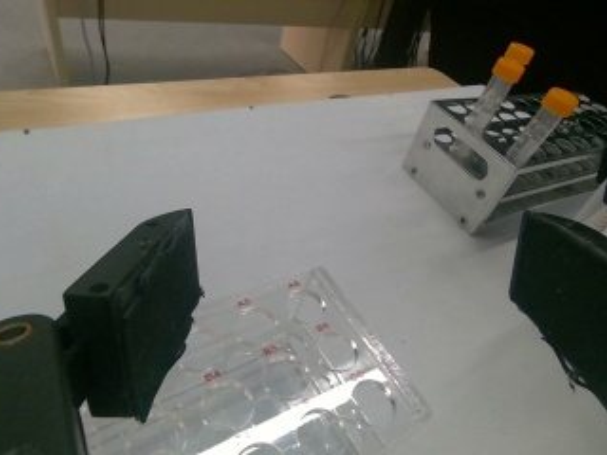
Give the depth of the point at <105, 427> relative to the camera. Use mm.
roughly 131 mm
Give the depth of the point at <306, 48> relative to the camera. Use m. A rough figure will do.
roughly 2.06 m
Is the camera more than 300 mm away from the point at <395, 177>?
yes
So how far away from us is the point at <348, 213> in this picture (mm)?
roughly 340 mm
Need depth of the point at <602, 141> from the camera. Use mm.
roughly 373 mm
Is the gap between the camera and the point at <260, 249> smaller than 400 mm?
yes
